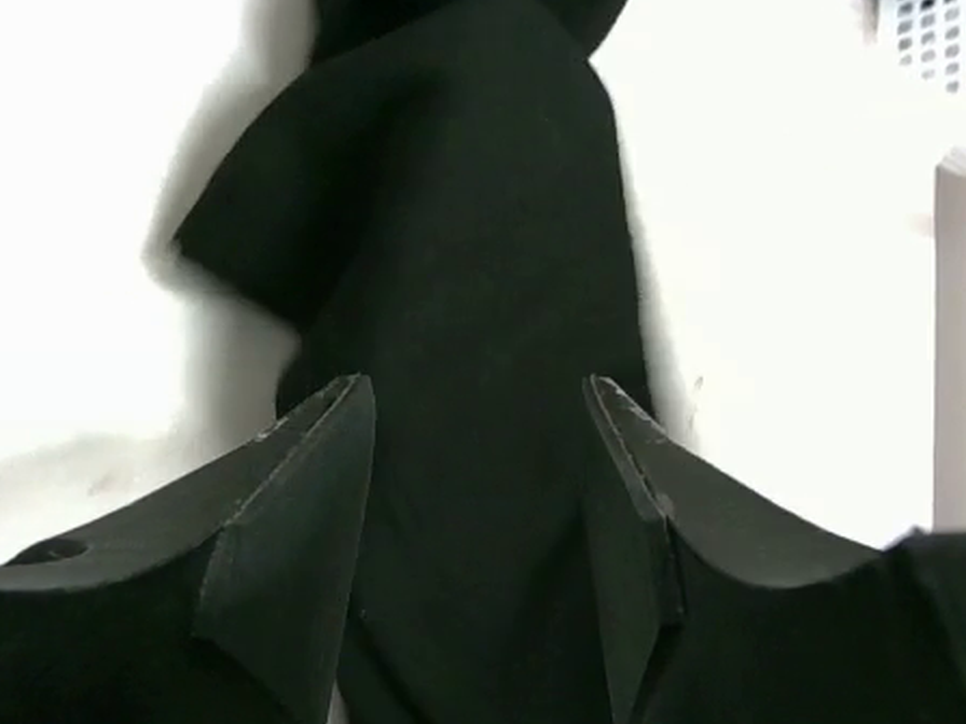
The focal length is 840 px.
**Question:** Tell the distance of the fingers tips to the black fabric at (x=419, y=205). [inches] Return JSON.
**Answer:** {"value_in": 2.4}

